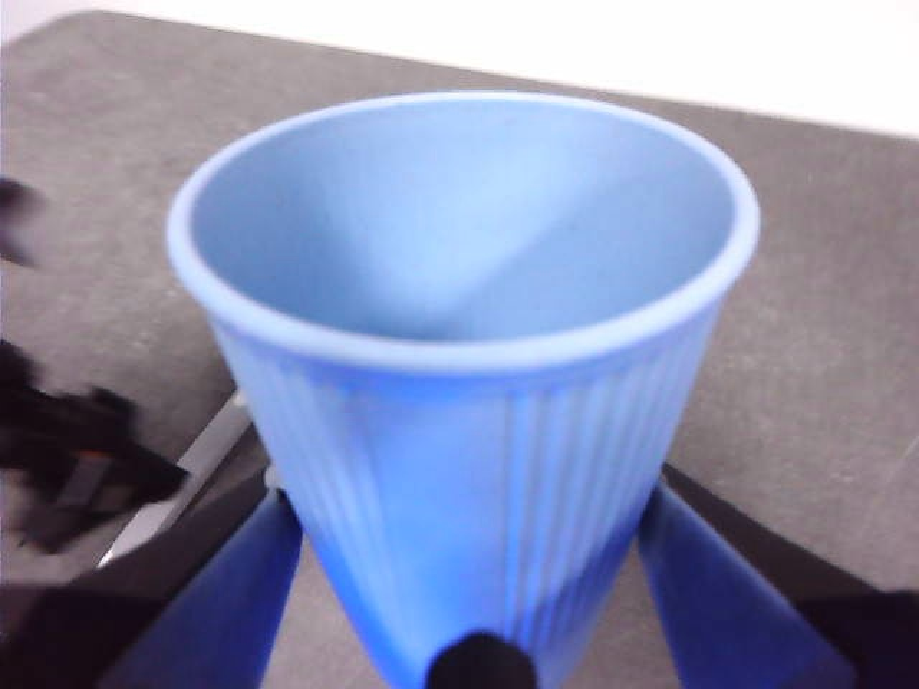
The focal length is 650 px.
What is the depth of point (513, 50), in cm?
68.1
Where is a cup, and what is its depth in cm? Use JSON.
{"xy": [460, 389], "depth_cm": 6.1}
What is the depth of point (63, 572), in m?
0.346
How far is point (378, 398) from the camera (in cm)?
6.3
